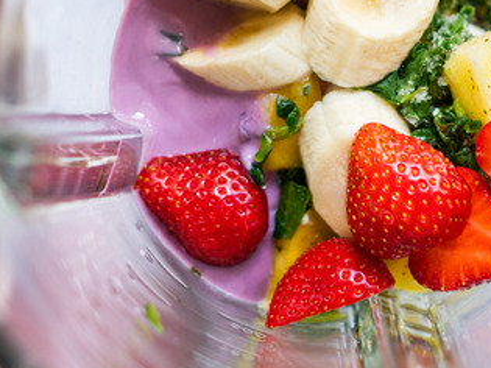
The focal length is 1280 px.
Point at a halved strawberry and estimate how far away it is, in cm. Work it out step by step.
Location: (401, 194)
Opposite edges: (357, 133), (438, 242)
Span in pixels = √((438 - 357)² + (242 - 133)²) = 136 px
Physical span ≈ 3.3 cm
Distance from the camera = focal length × physical span / span in pixels = 1280 × 3.3 / 136 = 31.1 cm
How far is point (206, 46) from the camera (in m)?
0.34
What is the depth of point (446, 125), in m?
0.33
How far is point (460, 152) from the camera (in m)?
0.33
